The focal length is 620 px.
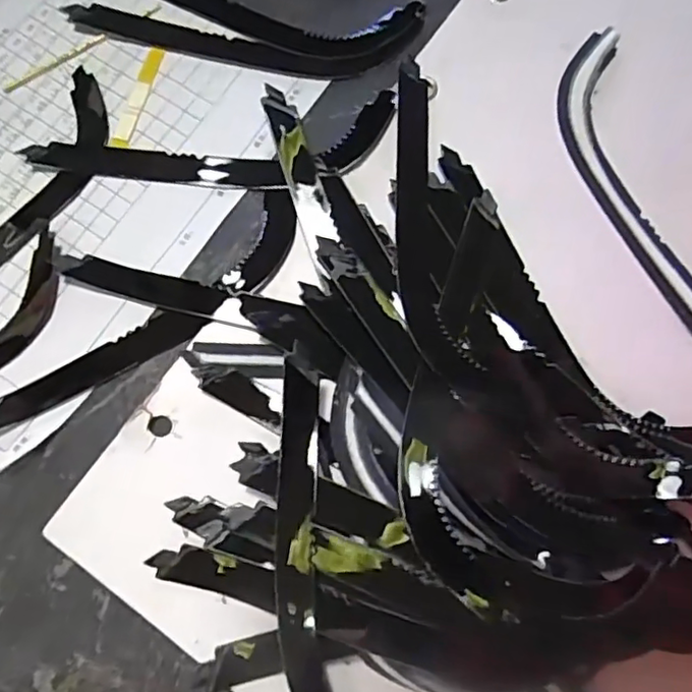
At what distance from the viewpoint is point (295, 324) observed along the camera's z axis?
0.320 m

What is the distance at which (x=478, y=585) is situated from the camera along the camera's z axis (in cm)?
27.0

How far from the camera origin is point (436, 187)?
33.8cm

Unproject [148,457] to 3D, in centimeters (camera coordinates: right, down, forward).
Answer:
(-9.8, 5.5, 30.8)

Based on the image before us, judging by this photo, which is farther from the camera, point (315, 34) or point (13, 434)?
point (315, 34)

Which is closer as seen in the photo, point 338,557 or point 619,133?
point 338,557

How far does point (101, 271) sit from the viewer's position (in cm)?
33.0

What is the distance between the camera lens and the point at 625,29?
1.166 feet

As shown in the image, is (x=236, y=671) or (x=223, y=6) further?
(x=223, y=6)

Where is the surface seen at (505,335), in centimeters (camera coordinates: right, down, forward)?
(8.2, -0.6, 32.0)

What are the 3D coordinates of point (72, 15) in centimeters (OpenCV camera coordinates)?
(-16.6, -20.0, 36.5)

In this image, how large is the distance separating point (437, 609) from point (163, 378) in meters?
0.170

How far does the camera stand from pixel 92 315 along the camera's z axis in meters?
0.325

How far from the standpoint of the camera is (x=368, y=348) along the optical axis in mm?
316

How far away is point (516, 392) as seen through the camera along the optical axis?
311mm

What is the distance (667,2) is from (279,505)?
36.0 cm

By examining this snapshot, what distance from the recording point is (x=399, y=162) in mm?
340

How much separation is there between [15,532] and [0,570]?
0.018 m

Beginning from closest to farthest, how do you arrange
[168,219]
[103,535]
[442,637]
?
[442,637] < [103,535] < [168,219]

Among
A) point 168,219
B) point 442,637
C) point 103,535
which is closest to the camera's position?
point 442,637

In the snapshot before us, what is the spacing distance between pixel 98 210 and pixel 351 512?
0.213 m

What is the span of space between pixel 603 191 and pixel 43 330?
0.312 meters

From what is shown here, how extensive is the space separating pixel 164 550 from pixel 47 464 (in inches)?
2.92
